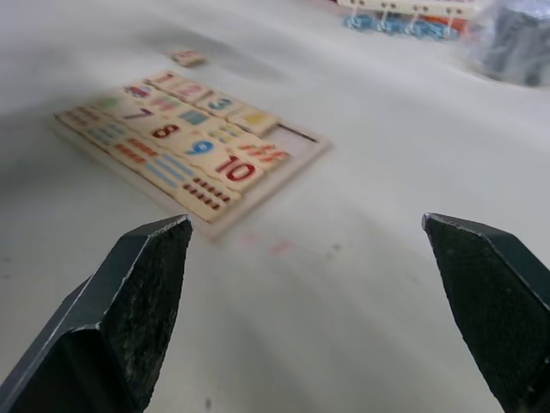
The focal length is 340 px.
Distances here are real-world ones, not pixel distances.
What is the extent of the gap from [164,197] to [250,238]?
0.206 feet

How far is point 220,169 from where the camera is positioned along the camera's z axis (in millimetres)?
226

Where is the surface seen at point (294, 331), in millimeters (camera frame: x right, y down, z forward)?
(9, 57, 148)

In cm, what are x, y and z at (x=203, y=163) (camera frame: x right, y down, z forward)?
(-4.9, -2.7, 23.0)

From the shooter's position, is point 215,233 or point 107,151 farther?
point 107,151

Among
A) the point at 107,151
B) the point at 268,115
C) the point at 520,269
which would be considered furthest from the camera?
the point at 268,115

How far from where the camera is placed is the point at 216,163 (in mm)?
231

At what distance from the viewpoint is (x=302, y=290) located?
164 mm

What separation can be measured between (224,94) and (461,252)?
26.5 centimetres

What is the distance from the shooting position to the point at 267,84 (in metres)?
0.329

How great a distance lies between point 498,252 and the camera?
0.228 feet

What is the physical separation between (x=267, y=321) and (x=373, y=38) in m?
0.411

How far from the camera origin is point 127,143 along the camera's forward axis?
24.5 cm

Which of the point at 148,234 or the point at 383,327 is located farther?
the point at 383,327

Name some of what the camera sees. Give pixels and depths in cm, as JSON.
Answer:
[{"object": "board", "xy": [173, 138], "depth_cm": 25.1}]

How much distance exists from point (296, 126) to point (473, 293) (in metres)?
0.215

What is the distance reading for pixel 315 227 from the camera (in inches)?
7.67

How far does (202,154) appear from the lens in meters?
0.237
